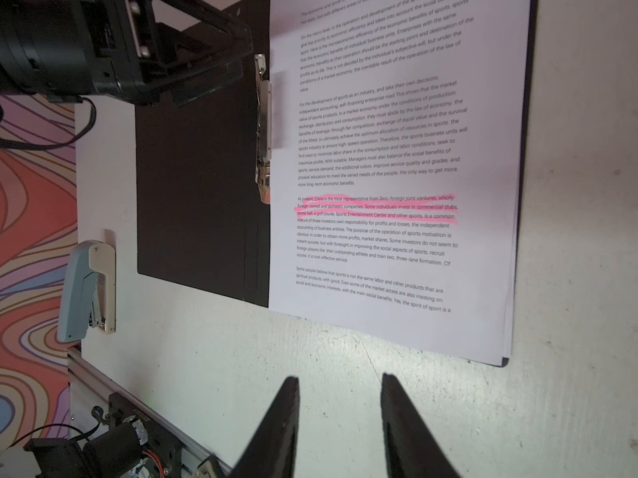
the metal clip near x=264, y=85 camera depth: 0.279 meters
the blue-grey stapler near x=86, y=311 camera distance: 0.431 meters
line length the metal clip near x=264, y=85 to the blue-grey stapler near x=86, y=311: 0.445 meters
